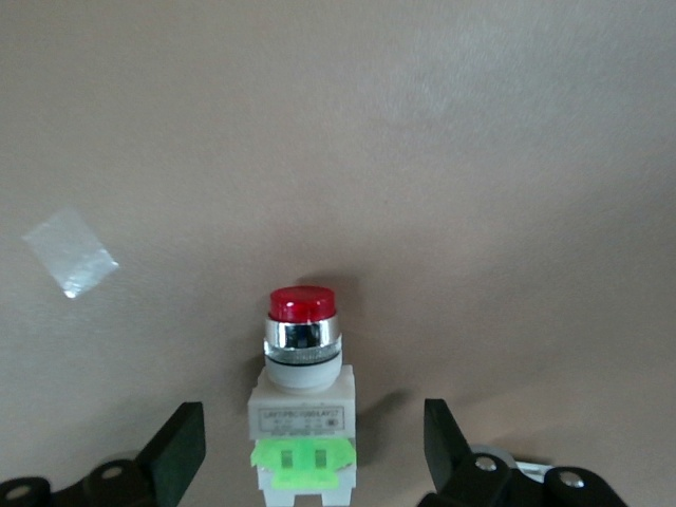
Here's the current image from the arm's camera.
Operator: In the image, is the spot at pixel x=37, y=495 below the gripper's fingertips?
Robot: yes
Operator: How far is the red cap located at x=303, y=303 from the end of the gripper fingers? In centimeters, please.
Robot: 5.6 centimeters
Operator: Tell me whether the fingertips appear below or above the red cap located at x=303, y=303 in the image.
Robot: below
